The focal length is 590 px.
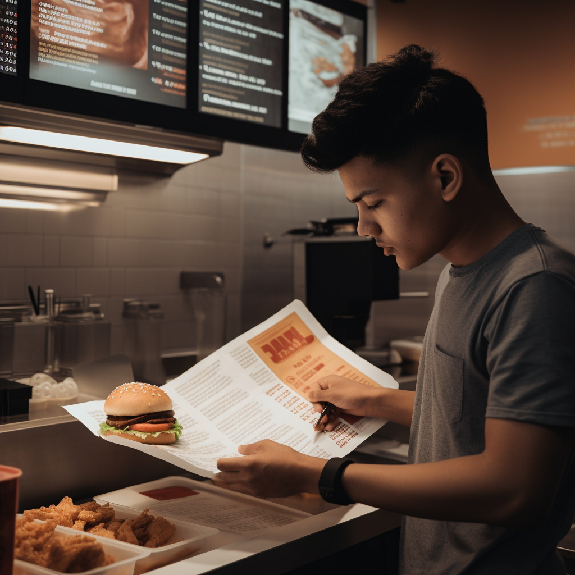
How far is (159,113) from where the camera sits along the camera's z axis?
6.05ft

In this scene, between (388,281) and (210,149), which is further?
(388,281)

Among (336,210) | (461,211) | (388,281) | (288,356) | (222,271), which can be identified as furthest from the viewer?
(336,210)

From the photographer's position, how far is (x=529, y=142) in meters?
2.82

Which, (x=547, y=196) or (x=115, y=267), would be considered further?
(x=547, y=196)

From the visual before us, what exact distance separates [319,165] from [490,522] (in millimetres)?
610

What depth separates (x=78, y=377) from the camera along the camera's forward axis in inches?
61.9

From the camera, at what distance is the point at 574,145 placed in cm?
273

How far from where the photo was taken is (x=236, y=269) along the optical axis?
296 centimetres

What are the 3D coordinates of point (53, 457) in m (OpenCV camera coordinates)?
(-0.50, 0.36, 1.27)

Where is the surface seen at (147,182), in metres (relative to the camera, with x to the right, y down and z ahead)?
(-0.61, -0.46, 2.59)

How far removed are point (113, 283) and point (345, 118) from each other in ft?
5.80

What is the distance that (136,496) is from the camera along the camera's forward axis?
51.3 inches

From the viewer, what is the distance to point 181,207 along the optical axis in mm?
2729

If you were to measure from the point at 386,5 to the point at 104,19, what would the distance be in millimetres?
1823

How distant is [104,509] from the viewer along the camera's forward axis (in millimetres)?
1112

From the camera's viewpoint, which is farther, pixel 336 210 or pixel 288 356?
pixel 336 210

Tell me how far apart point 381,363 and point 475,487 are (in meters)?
1.72

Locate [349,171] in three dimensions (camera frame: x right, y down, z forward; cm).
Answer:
(10, -19, 98)

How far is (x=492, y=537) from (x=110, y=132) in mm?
1477

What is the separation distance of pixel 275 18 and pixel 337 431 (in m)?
1.70

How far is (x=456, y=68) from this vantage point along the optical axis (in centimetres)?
293

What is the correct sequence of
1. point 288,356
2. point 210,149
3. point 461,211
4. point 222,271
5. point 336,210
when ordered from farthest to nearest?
1. point 336,210
2. point 222,271
3. point 210,149
4. point 288,356
5. point 461,211
